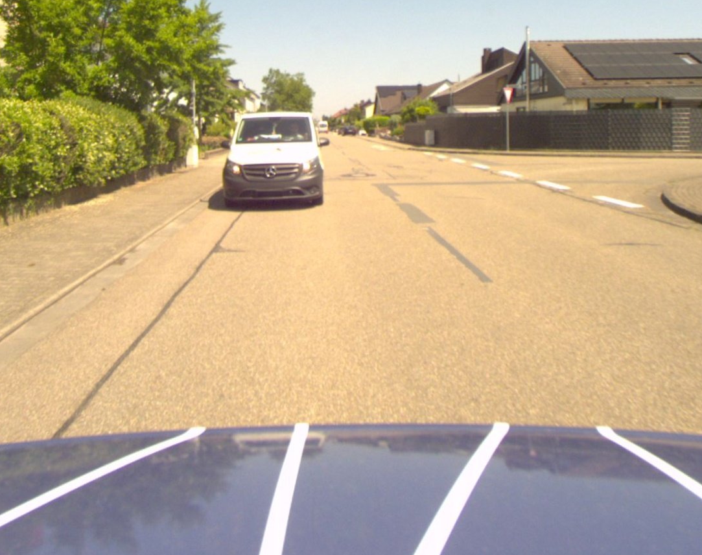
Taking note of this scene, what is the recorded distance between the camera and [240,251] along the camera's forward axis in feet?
26.5

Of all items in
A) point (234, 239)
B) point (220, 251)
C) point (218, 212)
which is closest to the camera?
point (220, 251)

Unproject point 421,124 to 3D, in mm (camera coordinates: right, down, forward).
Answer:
(4793, -10392, 39907)

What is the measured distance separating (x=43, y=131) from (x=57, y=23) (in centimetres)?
564

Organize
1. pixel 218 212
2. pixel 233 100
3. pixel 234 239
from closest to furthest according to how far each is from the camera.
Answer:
pixel 234 239
pixel 218 212
pixel 233 100

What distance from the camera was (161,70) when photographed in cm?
1363

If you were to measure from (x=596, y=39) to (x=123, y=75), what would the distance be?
33.8 meters

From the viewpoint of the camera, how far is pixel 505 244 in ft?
27.9

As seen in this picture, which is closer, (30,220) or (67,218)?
(30,220)

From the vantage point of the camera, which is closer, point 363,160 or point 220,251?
point 220,251

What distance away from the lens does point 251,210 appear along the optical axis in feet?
38.0

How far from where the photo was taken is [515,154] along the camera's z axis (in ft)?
90.7

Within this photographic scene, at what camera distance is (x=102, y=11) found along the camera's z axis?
14.3 m

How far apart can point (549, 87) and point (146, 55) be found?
27928 mm

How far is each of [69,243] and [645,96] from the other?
33.1 meters

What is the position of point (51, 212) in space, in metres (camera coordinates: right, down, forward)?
(-5.35, -1.10, 10.16)

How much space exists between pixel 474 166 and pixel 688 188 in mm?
8548

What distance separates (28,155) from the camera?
8.40 m

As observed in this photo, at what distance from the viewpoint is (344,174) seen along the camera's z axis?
19.3 m

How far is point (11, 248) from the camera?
7.82 meters

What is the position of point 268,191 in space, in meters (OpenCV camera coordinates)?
(-1.49, -1.52, 10.43)

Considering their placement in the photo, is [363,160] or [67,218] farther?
[363,160]

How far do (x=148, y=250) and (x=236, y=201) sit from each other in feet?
8.58
